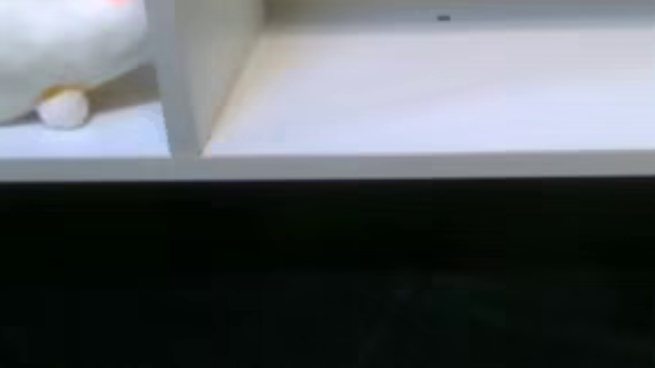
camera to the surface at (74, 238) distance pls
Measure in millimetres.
Somewhere near 422 mm.

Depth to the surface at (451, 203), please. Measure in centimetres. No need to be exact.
Around 42 cm.

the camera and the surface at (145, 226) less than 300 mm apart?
No

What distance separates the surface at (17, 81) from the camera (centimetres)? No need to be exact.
Estimated at 33 cm.

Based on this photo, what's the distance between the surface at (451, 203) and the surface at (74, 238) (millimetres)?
I get 208 mm.

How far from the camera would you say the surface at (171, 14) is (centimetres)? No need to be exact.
Depth: 29 cm.

